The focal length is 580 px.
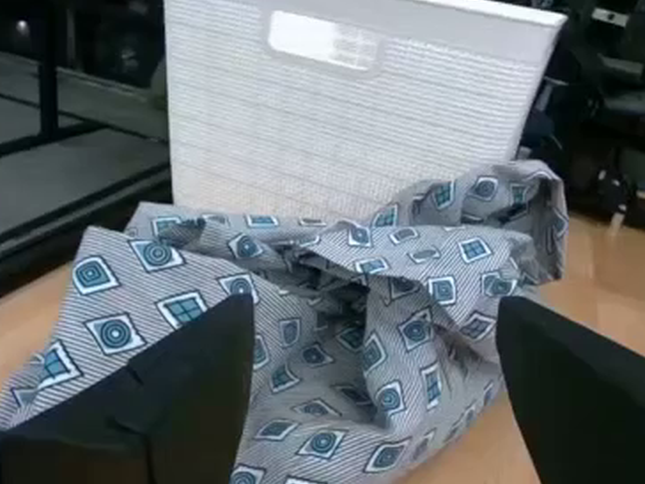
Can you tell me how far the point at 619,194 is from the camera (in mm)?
591

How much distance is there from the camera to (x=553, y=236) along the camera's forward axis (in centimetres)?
30.1

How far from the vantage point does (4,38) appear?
3300mm

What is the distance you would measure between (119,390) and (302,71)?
38.5cm

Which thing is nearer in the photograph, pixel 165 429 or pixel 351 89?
pixel 165 429

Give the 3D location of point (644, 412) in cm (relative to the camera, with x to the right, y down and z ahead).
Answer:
(3.7, 2.0, 6.6)

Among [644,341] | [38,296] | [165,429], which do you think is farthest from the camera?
[644,341]

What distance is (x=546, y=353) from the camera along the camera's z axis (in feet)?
0.288

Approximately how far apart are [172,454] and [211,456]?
0.016 metres

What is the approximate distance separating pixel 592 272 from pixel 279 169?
0.902 feet

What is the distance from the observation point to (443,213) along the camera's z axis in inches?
12.09

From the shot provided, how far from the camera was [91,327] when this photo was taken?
22.2 centimetres

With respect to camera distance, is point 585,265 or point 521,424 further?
point 585,265

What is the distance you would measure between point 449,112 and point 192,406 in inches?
14.27

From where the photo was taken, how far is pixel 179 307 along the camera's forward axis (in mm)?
239

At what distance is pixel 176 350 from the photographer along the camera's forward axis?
0.080 m

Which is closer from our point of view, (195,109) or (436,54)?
(436,54)

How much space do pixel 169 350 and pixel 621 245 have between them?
0.546 metres

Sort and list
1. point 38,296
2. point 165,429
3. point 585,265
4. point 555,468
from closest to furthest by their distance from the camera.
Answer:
point 165,429 → point 555,468 → point 38,296 → point 585,265

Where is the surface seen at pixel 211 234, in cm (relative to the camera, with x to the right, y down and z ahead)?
(-5.1, -0.3, 26.2)

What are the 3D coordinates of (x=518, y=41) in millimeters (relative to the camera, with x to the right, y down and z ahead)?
(125, -128, 361)

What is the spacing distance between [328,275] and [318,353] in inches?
1.60

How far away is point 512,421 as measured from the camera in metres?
0.318
